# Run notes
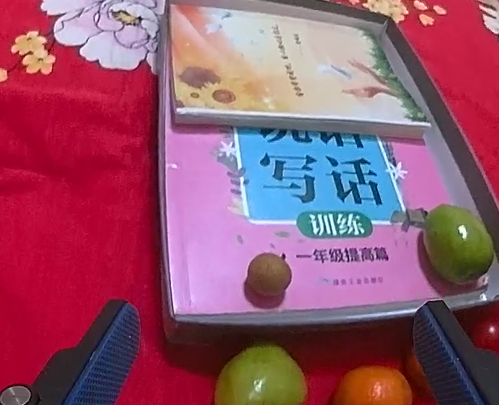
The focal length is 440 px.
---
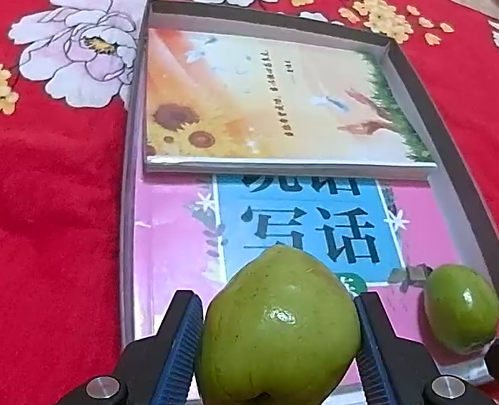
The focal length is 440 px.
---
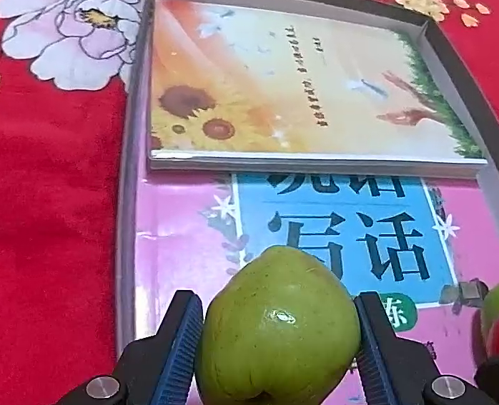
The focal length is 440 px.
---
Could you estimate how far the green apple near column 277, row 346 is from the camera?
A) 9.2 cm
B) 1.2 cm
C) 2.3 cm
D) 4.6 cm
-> A
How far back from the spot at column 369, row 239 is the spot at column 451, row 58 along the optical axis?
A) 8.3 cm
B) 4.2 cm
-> A
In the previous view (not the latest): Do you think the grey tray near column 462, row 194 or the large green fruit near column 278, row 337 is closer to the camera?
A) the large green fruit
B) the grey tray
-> A
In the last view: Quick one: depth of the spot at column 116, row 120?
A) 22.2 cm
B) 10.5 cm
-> A
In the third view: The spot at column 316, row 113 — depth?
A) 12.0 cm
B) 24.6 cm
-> B
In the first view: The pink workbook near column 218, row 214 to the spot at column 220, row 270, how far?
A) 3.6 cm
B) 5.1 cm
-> A
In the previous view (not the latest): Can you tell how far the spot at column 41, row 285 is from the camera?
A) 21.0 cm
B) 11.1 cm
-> A
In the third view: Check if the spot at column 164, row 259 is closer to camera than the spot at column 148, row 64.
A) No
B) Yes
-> B
